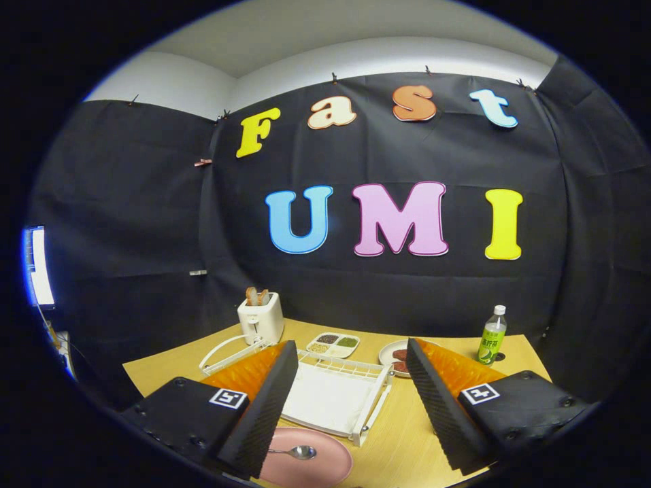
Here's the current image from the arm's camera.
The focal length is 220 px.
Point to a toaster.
(260, 317)
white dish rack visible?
Yes
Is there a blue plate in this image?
No
